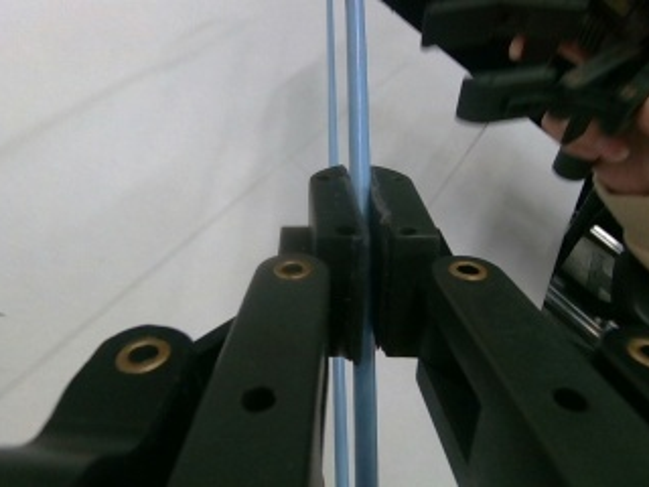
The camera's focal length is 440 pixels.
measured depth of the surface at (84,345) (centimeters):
18.6
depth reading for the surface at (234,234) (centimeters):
24.3
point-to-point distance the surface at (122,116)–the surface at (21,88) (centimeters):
5.1
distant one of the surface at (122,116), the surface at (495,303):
surface at (122,116)
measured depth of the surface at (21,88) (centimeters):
23.5
